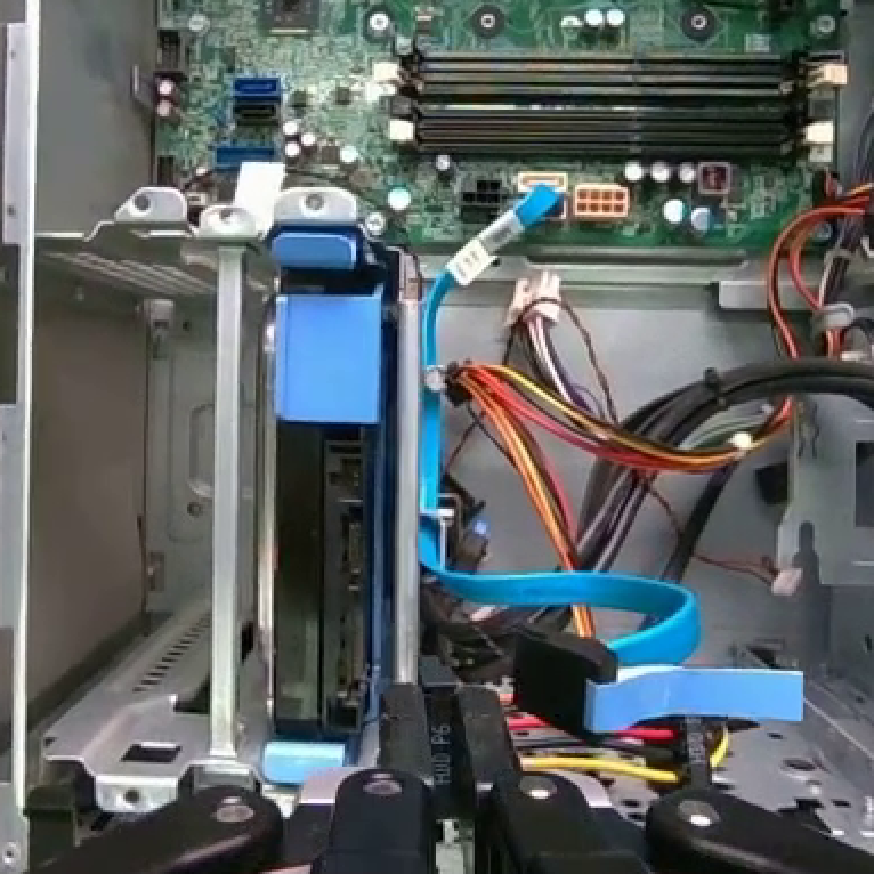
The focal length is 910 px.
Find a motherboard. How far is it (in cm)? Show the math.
Position in the image: (434, 12)
Opposite edges: (160, 35), (836, 35)
Size in pixels = 836 − 160 = 676 px
Physical size ≈ 24.2 cm
Distance = focal length × physical size ÷ size in pixels = 910 × 24.2 ÷ 676 = 32.6 cm
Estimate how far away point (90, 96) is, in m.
0.28
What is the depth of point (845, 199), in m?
0.29
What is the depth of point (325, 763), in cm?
18.2
